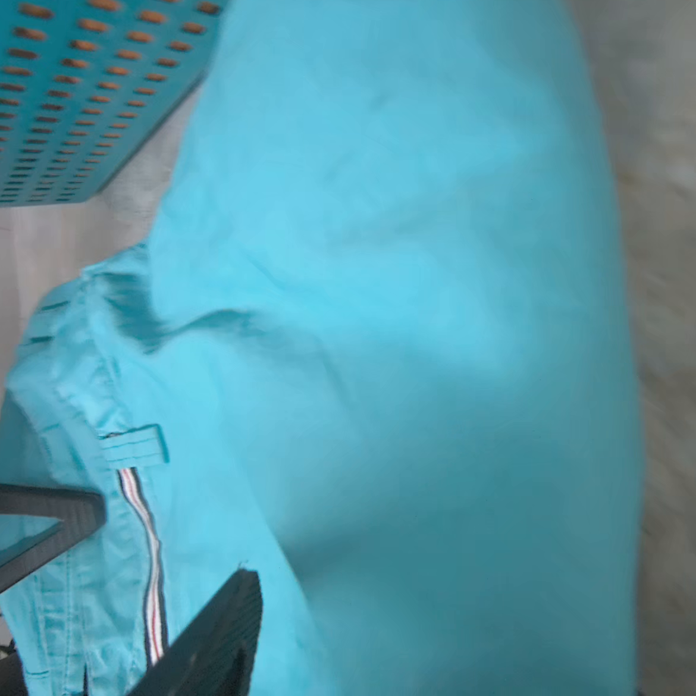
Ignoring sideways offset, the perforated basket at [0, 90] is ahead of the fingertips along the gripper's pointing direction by 10.7 cm.
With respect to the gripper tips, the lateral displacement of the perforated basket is 14.3 cm to the left.
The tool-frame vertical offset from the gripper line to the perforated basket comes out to 10.2 cm up.
